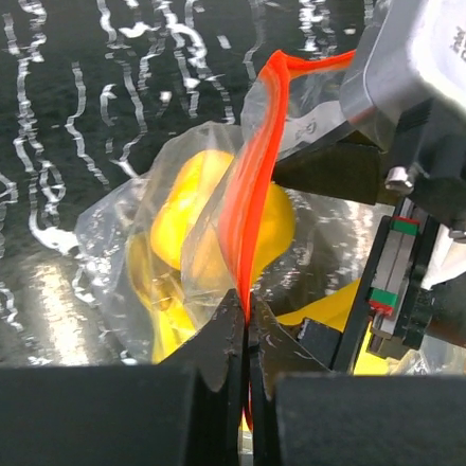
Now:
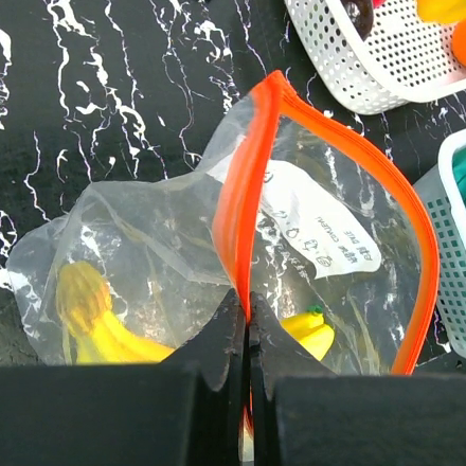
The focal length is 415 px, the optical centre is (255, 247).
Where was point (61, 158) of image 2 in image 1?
[108, 95]
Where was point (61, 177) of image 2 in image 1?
[108, 119]
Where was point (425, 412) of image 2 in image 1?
on the gripper
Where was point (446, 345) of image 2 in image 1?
out of view
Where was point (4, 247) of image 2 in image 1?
[50, 203]
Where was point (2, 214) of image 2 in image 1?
[46, 165]
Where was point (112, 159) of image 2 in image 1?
[166, 94]
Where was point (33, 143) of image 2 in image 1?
[74, 78]
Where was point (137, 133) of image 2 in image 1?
[193, 60]
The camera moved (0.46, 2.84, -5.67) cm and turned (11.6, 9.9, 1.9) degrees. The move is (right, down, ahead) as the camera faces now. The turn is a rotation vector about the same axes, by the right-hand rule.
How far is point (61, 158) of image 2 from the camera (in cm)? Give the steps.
In image 1: (108, 95)
Lens distortion: small
With the camera's turn undone = (108, 95) rotated by (-11.6, -9.9, -1.9) degrees = (28, 183)
Parallax in x = 28 - 61 = -33 px
Pixels from centre = 28 - 255 = -227 px
Depth = (focal length * move right - pixels from centre * move ahead) / parallax = (415 * 0.46 - (-227) * (-5.67)) / (-33) = (190.9 - 1287.09) / (-33) = -1096.19 / (-33) = 33.2 cm
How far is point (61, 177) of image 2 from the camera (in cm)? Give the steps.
In image 1: (108, 119)
Lens distortion: small
With the camera's turn undone = (108, 119) rotated by (-11.6, -9.9, -1.9) degrees = (26, 207)
Parallax in x = 26 - 61 = -35 px
Pixels from centre = 26 - 255 = -229 px
Depth = (focal length * move right - pixels from centre * move ahead) / parallax = (415 * 0.46 - (-229) * (-5.67)) / (-35) = (190.9 - 1298.43) / (-35) = -1107.53 / (-35) = 31.6 cm
